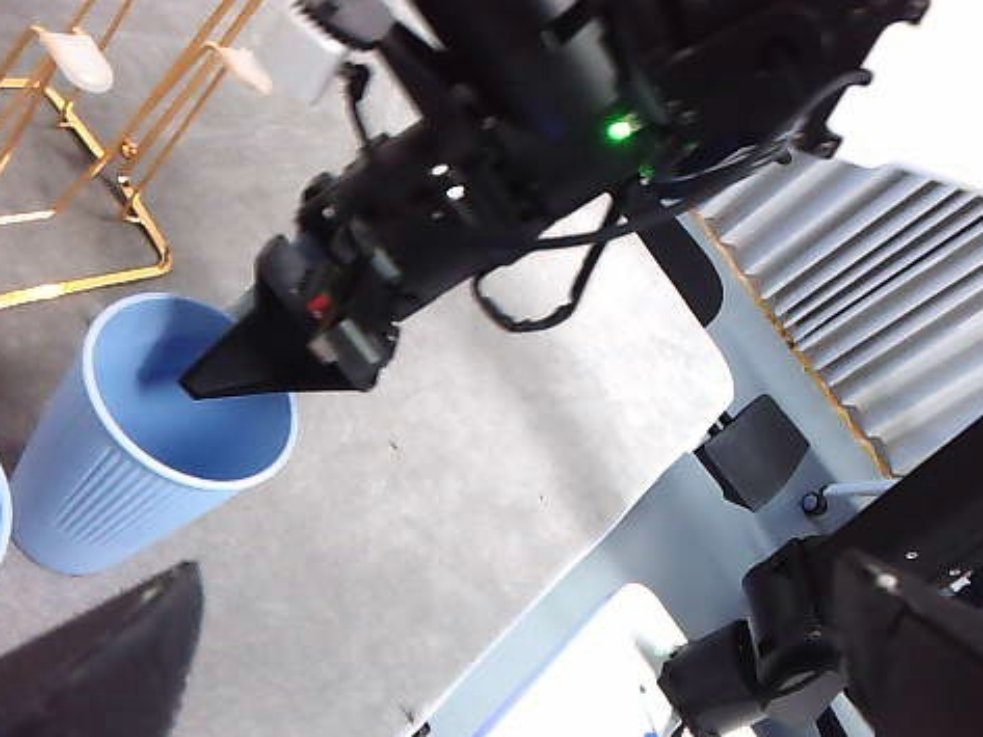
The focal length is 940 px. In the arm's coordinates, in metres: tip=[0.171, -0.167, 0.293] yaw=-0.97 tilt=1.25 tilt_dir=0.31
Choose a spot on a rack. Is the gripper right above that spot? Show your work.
Rack: at (198, 48)
Spot straight below the gripper: below the image
Offset right in the image ~ -0.058 m
Offset up in the image ~ 0.361 m
Image right, in the arm's axes = (cos(yaw), sin(yaw)) = (cos(-0.97), sin(-0.97)) = (0.565, -0.825)
Image up, in the arm's axes = (-sin(yaw), cos(yaw)) = (0.825, 0.565)
Move = offset right * image right + offset up * image up = -0.058 * (0.565, -0.825) + 0.361 * (0.825, 0.565) = (0.265, 0.252) m
Goal = tip + move = (0.171, -0.167) + (0.265, 0.252) = (0.436, 0.085) m
Distance to move = sqrt(0.265**2 + 0.252**2) = 0.366 m
Lined up (within 0.02 m)? 0.366 >= 0.02, so no
